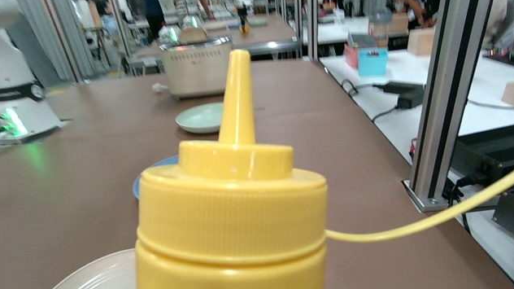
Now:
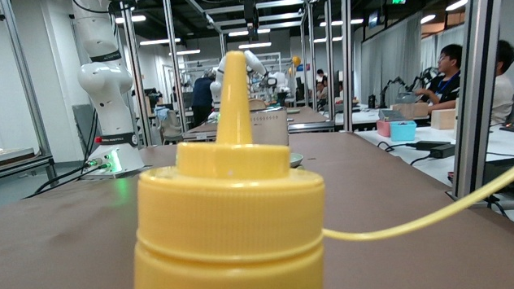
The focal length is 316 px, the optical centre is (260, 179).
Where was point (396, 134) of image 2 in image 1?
[364, 68]
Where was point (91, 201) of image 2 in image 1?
out of view
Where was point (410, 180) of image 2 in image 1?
[368, 153]
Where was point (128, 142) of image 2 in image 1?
[28, 96]
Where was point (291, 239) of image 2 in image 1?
moved
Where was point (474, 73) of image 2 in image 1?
[455, 35]
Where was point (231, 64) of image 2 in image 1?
moved
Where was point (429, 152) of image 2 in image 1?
[396, 100]
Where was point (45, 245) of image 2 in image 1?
out of view
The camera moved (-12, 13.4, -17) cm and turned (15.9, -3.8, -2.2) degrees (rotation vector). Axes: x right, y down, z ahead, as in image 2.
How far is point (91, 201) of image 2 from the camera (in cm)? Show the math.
Match in image 1: out of view, so can't triangulate
Depth by eye ≈ 86.1 cm
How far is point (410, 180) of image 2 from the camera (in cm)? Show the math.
Match in image 1: (368, 153)
Lens distortion: small
Without the rotation = (368, 153) rotated by (-15.9, 3.8, 2.2) degrees = (394, 247)
Parallax in y = 247 - 180 = 67 px
Pixels from centre = 247 - 179 = 68 px
Depth = (focal length × move down - pixels from centre × move ahead) / parallax = (316 × 13.4 - 68 × (-17)) / 67 = (4234.4 - (-1156)) / 67 = 5390.4 / 67 = 80.5 cm
